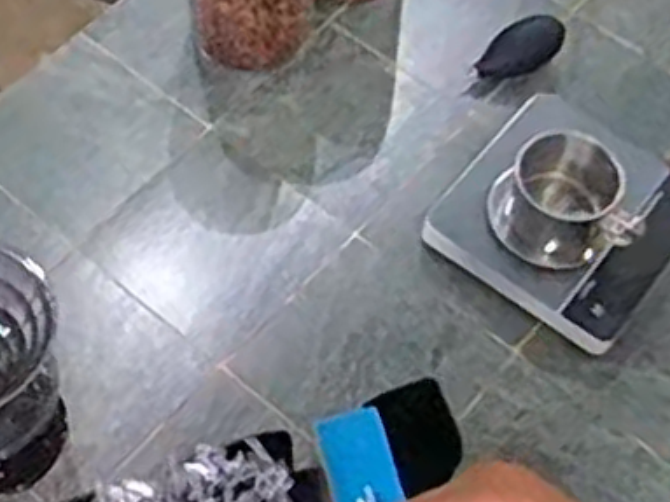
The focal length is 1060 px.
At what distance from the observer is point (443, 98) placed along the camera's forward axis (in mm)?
880

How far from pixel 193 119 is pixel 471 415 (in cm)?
32.4

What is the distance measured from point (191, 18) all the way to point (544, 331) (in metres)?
0.389

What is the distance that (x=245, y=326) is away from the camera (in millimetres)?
764

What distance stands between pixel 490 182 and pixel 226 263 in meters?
0.204

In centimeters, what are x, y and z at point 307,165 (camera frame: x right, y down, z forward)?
(-2.3, -6.7, 84.1)

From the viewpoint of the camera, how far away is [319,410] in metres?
0.731

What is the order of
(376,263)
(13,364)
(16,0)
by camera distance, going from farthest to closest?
1. (16,0)
2. (376,263)
3. (13,364)

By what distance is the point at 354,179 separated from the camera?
0.839 meters

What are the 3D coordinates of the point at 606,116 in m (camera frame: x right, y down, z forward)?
(0.223, -0.110, 0.892)

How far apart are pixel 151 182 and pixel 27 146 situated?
109 mm

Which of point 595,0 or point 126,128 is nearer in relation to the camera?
point 126,128

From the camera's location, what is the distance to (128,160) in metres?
0.828

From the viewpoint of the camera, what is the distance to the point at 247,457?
490 mm

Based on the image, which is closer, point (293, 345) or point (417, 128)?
point (293, 345)

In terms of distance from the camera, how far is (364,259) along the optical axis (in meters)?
0.803

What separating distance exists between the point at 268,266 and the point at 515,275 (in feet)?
0.595

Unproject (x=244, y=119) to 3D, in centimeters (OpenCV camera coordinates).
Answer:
(-7.4, -10.5, 85.7)

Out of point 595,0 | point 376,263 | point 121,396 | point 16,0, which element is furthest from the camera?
point 16,0

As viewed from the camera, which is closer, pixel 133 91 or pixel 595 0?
pixel 133 91

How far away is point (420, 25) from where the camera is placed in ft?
3.047

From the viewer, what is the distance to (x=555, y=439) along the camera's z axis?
734 mm
